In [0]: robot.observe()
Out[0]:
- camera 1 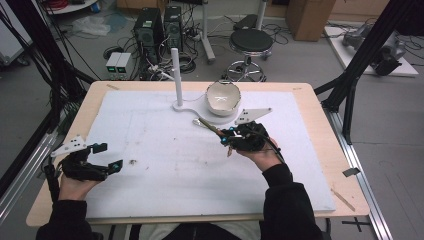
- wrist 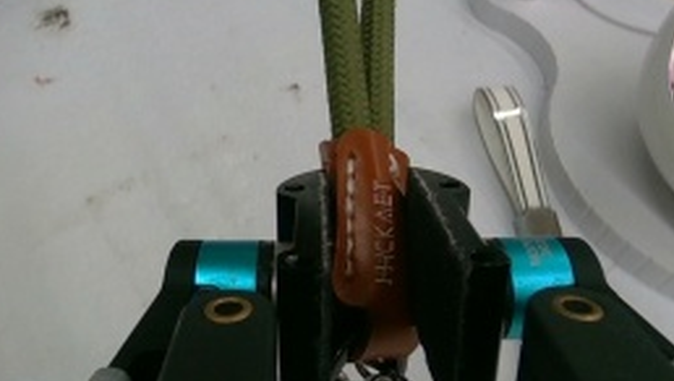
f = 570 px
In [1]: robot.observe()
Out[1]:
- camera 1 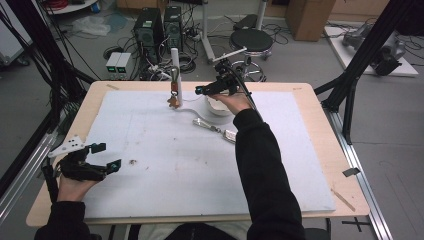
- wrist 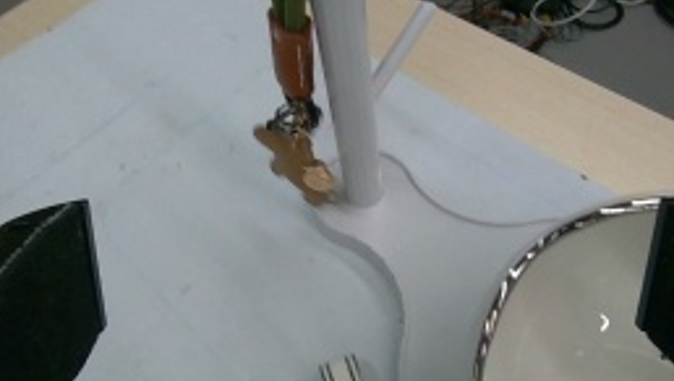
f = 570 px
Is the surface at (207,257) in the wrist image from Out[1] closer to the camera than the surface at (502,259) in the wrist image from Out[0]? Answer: no
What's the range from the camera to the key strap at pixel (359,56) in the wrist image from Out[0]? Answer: 11.3 centimeters
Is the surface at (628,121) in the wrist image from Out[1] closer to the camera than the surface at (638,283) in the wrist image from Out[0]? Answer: no
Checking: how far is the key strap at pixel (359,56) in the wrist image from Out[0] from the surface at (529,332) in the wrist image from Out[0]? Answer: 6.4 centimeters
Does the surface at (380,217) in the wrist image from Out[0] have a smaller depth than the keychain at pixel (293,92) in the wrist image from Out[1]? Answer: yes
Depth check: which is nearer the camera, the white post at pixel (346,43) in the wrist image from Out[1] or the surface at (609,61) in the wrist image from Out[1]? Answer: the white post at pixel (346,43) in the wrist image from Out[1]
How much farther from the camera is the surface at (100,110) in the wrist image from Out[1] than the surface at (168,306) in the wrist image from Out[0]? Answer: 31.4 centimeters
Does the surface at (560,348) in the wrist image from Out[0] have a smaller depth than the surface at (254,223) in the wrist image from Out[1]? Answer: yes
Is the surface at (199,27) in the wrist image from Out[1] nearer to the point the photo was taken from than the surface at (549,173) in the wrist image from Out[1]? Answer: no
